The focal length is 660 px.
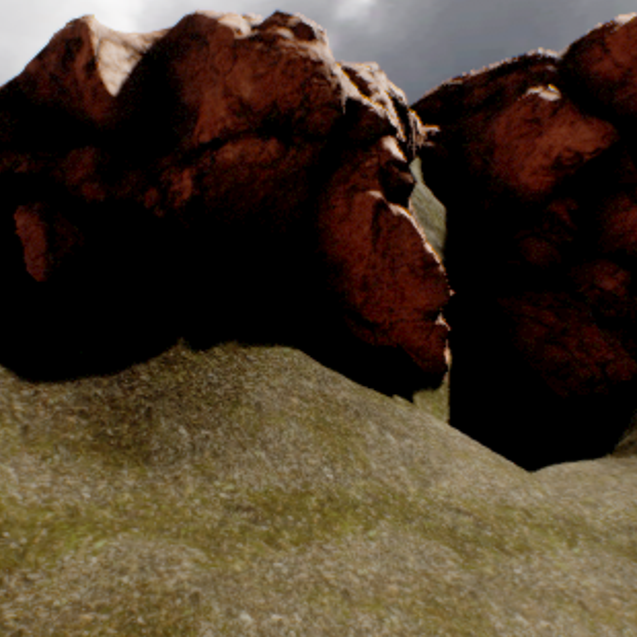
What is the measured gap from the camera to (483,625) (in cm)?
643

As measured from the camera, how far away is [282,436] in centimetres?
877

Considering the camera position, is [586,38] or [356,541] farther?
[586,38]

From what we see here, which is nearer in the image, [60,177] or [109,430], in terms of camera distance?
[109,430]

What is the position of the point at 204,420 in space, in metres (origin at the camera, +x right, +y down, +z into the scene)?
(-1.53, 1.38, 8.64)

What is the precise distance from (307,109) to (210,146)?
1.74m

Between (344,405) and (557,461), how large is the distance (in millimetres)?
4947

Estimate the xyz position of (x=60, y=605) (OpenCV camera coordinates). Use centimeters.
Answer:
(-232, 259, 565)

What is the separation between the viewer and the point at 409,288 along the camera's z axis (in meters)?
11.6

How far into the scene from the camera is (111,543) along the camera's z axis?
6.38 meters

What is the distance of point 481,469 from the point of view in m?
9.92

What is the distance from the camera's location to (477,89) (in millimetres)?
19245

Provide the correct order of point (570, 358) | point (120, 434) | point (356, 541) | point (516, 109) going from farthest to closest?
1. point (516, 109)
2. point (570, 358)
3. point (120, 434)
4. point (356, 541)

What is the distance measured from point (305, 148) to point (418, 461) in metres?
5.63

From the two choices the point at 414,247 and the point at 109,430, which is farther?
the point at 414,247

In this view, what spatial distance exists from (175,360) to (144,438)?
4.73 ft

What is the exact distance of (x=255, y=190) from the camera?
11.4 m

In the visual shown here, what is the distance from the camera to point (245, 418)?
885cm

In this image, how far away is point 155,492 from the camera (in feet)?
24.8

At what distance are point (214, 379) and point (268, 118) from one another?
4625mm

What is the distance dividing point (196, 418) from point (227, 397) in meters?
0.59

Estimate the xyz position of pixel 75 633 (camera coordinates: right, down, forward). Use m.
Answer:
(-2.07, 2.68, 5.31)

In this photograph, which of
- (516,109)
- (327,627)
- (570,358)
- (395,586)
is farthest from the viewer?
(516,109)
